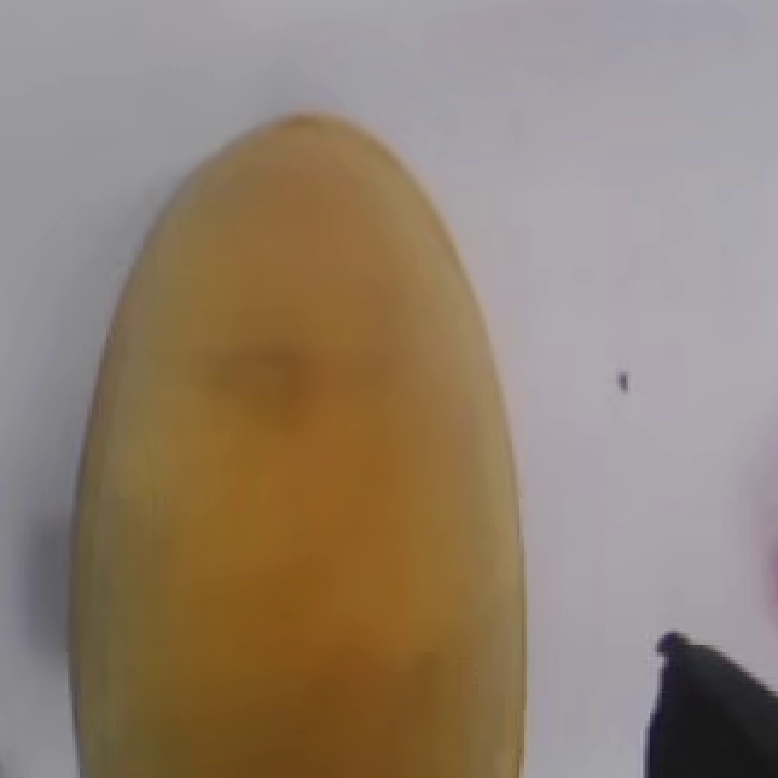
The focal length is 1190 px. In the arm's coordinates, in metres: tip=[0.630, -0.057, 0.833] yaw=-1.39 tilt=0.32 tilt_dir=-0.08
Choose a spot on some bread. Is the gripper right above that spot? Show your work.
Bread: pixel (298, 581)
Spot straight below the gripper: (313, 706)
Gap right in the picture ≈ -0.002 m
Gap up in the picture ≈ 0.014 m
Picture right, in the arm's axes = (cos(yaw), sin(yaw)) = (cos(-1.39), sin(-1.39)) = (0.180, -0.984)
Picture up, in the arm's axes = (-sin(yaw), cos(yaw)) = (0.984, 0.180)
Move = gap right × picture right + gap up × picture up = -0.002 × (0.180, -0.984) + 0.014 × (0.984, 0.180) = (0.013, 0.004) m
Target = tip + move = (0.630, -0.057) + (0.013, 0.004) = (0.643, -0.053) m
Length of the move = √(0.013² + 0.004²) = 0.014 m
Lined up (within 0.02 m)? 0.014 < 0.02, so yes
